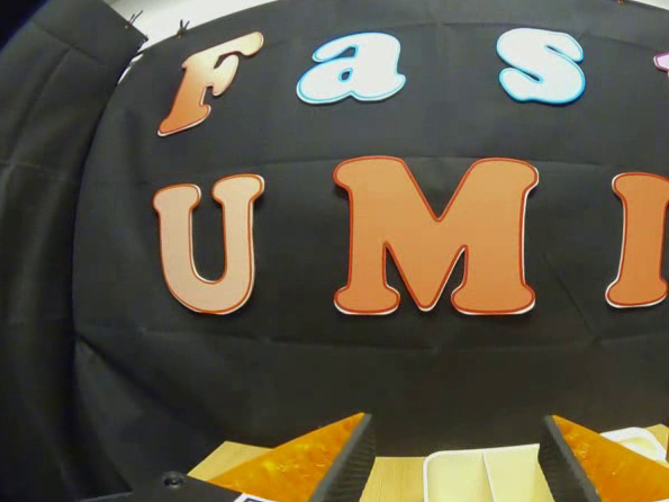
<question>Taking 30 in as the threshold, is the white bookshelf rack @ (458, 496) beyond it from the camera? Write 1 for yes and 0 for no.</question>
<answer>0</answer>
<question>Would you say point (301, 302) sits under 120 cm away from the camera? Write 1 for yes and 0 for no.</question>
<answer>1</answer>
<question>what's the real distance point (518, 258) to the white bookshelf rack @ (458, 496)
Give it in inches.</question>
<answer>18.3 in</answer>
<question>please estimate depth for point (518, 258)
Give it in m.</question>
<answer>0.560 m</answer>
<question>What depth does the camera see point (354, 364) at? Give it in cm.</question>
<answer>64.8 cm</answer>
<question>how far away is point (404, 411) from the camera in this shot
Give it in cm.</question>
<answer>63.0 cm</answer>
